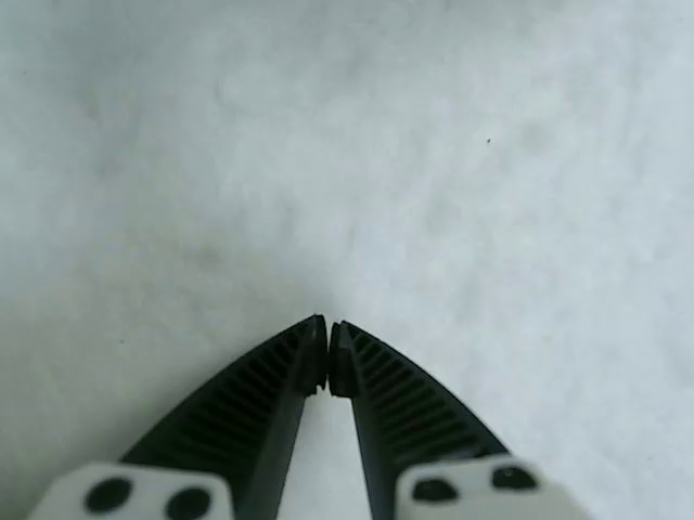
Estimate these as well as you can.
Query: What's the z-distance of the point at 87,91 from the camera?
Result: 13.5 centimeters.
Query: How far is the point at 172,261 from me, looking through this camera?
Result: 13.4 centimeters.
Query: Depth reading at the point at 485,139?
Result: 14.2 centimeters.
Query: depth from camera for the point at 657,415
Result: 14.2 centimeters.
